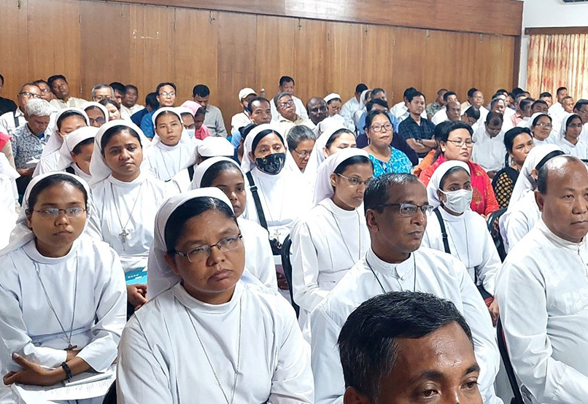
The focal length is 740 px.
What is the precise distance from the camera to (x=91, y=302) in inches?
123

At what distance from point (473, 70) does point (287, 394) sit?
13891mm

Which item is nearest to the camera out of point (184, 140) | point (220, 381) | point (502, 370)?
point (220, 381)

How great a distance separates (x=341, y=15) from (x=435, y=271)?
11056 mm

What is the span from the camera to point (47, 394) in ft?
9.34

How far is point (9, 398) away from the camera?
286cm

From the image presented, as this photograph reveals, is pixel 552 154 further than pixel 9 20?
No

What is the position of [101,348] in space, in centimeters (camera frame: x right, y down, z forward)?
(-78, 59, 300)

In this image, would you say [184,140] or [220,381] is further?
[184,140]

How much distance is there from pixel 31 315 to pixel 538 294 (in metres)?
2.01

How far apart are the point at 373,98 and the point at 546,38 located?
5735 millimetres

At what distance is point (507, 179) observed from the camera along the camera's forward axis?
603cm

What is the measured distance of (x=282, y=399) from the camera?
235cm

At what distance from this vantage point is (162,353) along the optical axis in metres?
2.24

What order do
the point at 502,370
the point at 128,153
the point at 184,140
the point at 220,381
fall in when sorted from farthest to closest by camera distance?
1. the point at 184,140
2. the point at 128,153
3. the point at 502,370
4. the point at 220,381

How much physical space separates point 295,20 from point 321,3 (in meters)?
0.58

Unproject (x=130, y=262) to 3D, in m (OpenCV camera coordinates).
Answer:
(-0.92, 0.34, 4.19)

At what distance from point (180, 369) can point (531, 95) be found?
14.8m

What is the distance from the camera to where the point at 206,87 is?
38.1ft

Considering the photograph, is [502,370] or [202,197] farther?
[502,370]

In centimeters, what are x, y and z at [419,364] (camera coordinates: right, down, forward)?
(23, 30, 135)

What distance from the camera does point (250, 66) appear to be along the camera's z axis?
12.6m

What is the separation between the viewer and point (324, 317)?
266cm
